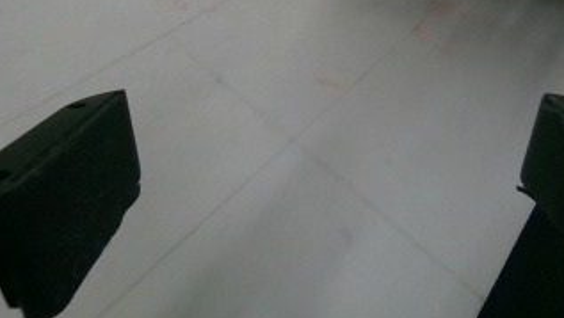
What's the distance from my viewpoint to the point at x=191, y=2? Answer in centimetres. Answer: roughly 21.8 centimetres
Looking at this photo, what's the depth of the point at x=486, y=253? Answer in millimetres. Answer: roughly 164 millimetres
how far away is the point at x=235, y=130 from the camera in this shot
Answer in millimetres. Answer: roughly 180 millimetres
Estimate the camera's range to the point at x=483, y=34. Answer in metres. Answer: roughly 0.235 metres
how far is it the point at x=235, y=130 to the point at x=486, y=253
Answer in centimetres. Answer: roughly 12.4 centimetres
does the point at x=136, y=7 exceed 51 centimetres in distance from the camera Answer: no
